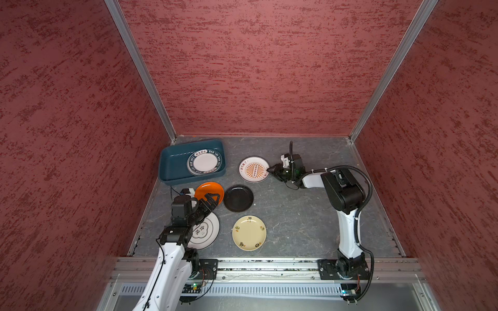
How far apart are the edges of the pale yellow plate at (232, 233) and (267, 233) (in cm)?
15.8
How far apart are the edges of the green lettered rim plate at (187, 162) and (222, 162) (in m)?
0.197
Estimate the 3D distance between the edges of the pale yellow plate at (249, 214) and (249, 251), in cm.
15.4
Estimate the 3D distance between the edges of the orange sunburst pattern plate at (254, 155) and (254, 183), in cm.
17.2
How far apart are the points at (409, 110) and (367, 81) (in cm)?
26.6
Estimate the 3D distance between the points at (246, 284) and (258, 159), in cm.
61.7
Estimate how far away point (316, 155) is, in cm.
116.0
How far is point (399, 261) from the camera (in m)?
0.789
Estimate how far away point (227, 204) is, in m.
0.924
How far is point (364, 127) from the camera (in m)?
1.178
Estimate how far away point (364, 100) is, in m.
1.077
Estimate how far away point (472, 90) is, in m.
0.590
